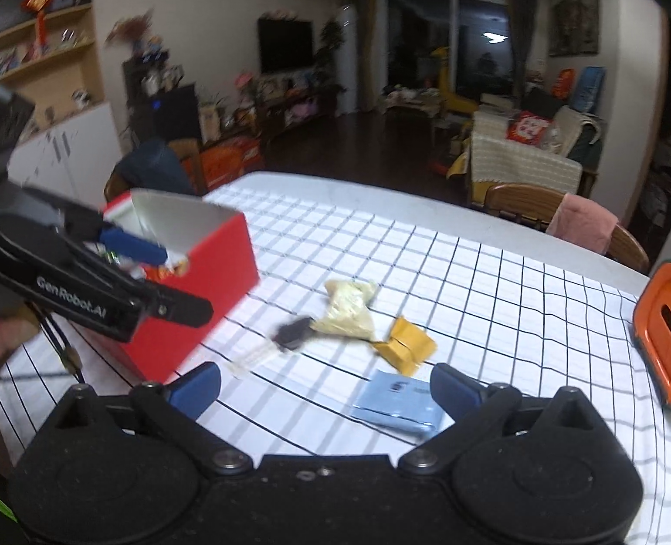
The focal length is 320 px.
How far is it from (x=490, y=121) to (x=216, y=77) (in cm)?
246.2

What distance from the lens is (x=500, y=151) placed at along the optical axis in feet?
5.273

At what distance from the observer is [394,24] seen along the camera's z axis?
3731 millimetres

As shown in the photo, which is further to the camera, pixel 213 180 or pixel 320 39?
pixel 320 39

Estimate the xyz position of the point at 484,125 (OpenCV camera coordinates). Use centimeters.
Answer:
(117.1, -117.0, 217.9)

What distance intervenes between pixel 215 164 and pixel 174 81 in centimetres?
78.8

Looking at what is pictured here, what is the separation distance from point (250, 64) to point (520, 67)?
3425 millimetres

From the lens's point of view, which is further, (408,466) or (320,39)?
(320,39)

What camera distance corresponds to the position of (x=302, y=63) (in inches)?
141.11

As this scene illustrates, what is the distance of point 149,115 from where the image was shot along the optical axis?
1.803m

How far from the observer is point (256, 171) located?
2.538 m

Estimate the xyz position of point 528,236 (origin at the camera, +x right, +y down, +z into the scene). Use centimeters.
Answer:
(35.4, -7.0, 51.8)

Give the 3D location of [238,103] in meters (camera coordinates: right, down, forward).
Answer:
(-0.981, -1.766, 2.931)

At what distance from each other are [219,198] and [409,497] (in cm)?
68.6

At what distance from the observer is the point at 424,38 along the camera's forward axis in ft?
12.105

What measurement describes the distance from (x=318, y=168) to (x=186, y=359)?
251.7 cm

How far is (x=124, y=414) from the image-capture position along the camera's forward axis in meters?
0.066

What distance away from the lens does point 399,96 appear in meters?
3.080

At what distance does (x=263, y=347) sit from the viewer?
13.69 inches

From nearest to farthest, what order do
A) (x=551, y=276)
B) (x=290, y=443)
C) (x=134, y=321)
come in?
(x=134, y=321) → (x=290, y=443) → (x=551, y=276)

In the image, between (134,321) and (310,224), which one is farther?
(310,224)

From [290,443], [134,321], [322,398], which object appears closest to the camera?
[134,321]

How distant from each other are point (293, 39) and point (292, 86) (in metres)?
0.658
